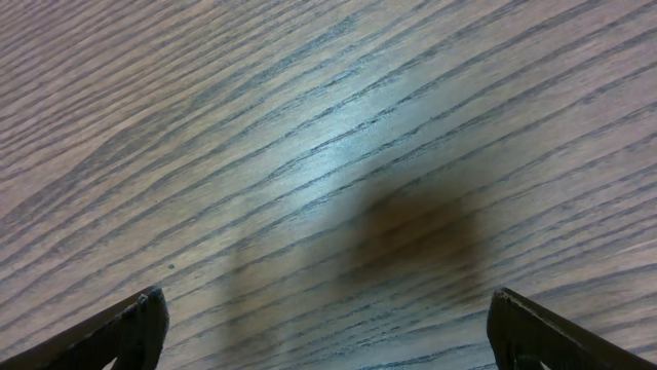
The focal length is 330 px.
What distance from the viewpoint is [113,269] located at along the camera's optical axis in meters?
0.144

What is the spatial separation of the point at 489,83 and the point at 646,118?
0.052m

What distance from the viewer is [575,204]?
11.6 centimetres

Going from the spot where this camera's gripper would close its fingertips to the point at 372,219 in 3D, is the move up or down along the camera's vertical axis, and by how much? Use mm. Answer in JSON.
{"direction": "up", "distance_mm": 21}

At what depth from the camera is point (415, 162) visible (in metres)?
0.124

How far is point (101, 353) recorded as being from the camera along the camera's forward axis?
2.68 inches

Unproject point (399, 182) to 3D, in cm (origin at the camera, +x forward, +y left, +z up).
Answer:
(12.5, -2.8, 0.0)

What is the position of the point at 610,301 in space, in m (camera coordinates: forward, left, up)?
(0.115, -0.099, -0.041)

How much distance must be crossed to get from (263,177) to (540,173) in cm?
10.3

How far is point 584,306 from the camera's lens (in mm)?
116

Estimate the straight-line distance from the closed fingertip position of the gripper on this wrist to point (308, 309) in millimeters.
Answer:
40

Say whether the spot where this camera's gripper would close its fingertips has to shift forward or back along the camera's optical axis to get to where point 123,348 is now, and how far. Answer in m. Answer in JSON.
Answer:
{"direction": "back", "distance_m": 0.019}

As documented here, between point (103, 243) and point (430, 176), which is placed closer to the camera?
point (430, 176)

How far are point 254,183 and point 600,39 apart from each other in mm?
135

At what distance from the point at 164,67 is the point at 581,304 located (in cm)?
18.4

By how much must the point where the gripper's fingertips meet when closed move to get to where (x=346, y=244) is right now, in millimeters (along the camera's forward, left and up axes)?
(34, -8, 12)

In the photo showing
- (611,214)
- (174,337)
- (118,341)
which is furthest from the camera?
(174,337)

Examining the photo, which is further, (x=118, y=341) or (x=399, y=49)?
(x=399, y=49)

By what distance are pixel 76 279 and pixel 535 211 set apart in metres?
0.191

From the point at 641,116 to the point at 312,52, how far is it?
11.8 centimetres

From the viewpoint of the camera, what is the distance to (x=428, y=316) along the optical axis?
124mm

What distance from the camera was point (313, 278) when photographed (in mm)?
130

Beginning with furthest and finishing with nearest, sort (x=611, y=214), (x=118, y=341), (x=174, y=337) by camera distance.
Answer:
(x=174, y=337), (x=611, y=214), (x=118, y=341)

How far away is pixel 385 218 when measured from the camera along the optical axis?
0.414ft

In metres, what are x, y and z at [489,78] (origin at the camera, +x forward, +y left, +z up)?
(0.120, -0.059, 0.038)

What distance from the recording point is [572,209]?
0.382ft
